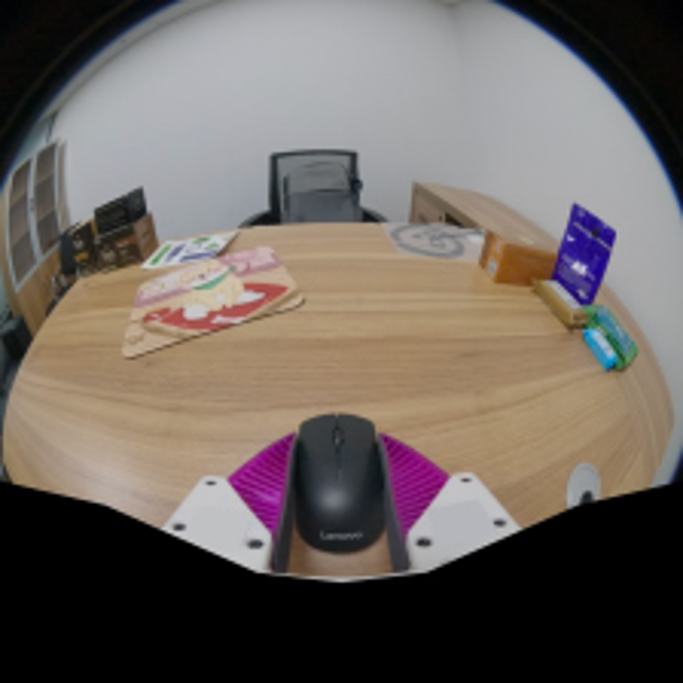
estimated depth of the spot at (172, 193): 52 inches
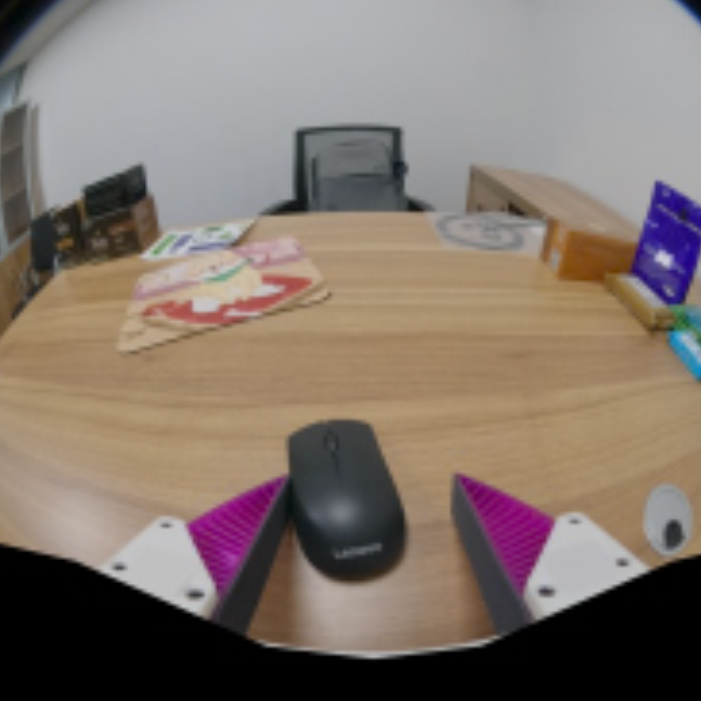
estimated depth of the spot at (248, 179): 62 inches
